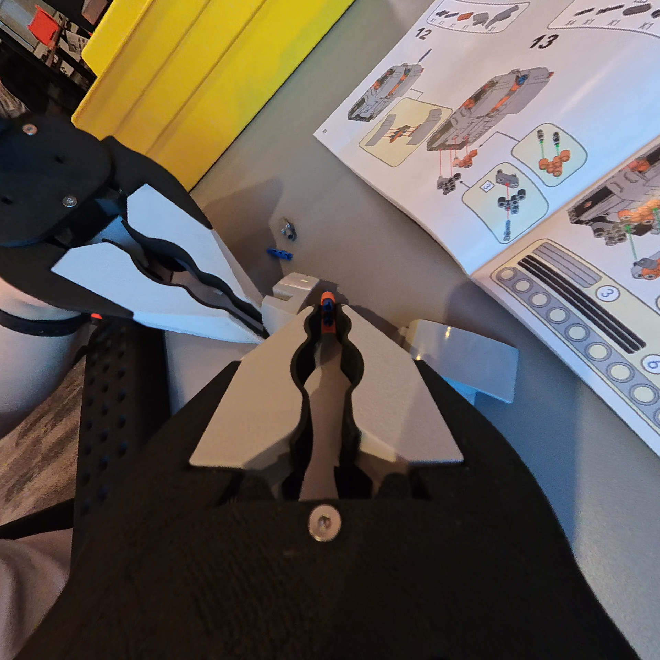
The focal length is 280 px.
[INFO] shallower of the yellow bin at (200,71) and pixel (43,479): The yellow bin at (200,71)
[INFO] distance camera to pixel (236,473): 6 cm
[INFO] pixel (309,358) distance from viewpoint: 11 cm
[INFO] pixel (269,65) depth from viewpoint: 25 cm
